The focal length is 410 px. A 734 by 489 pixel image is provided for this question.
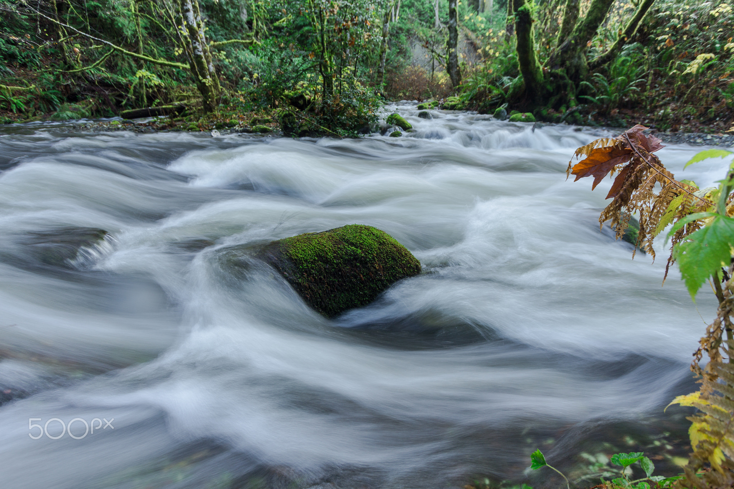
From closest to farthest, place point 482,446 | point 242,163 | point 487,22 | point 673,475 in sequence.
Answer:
point 673,475 < point 482,446 < point 242,163 < point 487,22

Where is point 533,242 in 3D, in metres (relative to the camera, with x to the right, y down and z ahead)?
(1.68, -0.02, 4.17)

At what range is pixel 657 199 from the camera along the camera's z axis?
118 centimetres

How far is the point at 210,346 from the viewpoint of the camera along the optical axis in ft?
7.57

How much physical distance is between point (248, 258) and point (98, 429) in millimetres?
1319

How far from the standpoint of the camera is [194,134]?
8.62 metres

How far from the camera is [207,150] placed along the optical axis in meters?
7.12

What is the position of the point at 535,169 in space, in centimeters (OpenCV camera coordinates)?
(277, -124, 679)

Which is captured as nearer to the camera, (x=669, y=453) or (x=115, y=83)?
(x=669, y=453)

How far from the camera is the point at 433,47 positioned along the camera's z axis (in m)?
19.7

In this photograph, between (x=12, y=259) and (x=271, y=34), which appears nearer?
(x=12, y=259)

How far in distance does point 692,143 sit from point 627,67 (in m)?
2.71

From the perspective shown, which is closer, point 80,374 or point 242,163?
point 80,374

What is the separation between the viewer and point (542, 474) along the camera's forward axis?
121cm

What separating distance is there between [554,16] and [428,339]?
12522mm

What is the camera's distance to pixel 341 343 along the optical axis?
252 cm

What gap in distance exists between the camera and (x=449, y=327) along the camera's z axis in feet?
9.00

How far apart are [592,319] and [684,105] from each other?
795 cm

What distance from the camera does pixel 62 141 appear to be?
7.20 meters

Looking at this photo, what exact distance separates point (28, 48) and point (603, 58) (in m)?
15.2

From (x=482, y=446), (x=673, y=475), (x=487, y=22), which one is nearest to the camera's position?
(x=673, y=475)

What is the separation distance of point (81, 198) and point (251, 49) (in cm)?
893

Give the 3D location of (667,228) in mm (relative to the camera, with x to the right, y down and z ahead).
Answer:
(2754, -148, 3785)
